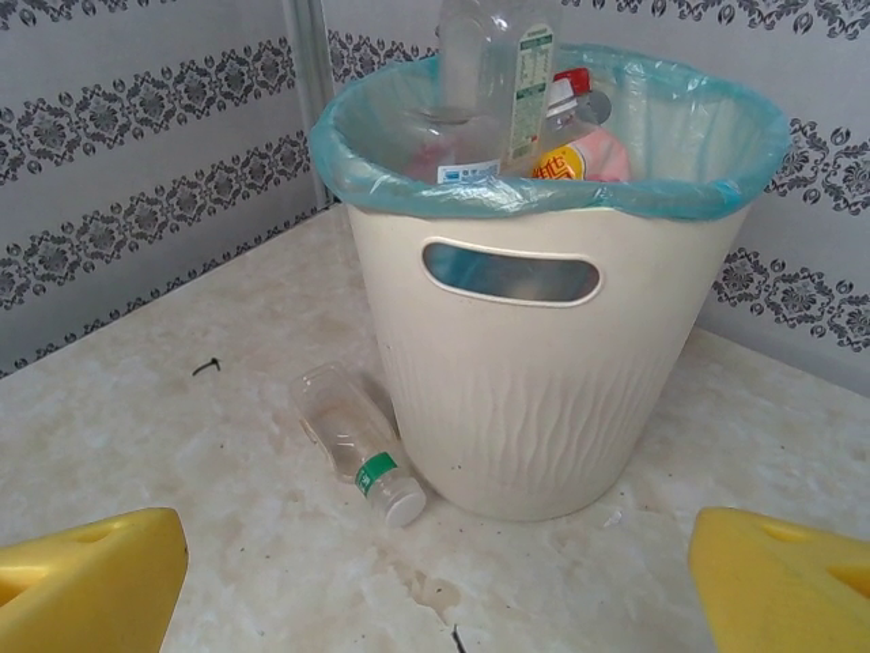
Which side should the bottle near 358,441 be moved toward, right or left in this photo, to come in line with the gripper?
right

With the green label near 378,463 as reference, answer right or left: where is the bin near 524,397 in the image?
right

